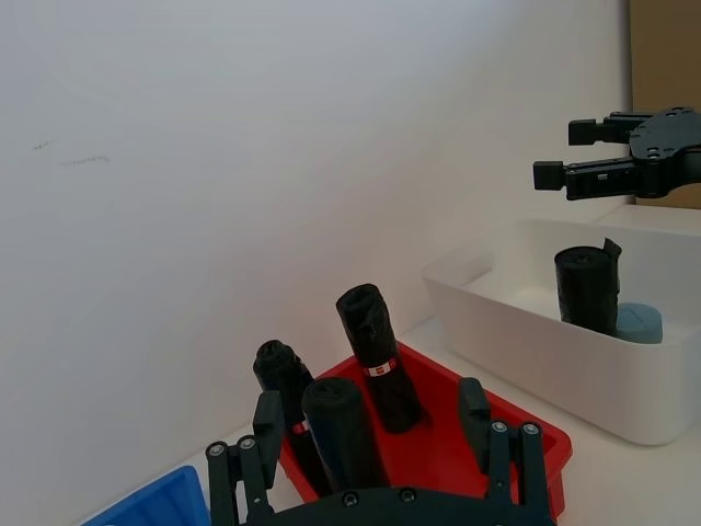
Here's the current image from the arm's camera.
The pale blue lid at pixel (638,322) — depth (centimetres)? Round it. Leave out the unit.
38

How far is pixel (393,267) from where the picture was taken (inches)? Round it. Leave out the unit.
24

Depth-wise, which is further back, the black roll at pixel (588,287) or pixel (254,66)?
pixel (254,66)

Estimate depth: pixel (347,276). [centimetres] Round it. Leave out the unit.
57

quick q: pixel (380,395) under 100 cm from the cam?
yep

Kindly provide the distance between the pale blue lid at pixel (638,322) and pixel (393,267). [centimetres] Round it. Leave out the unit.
30

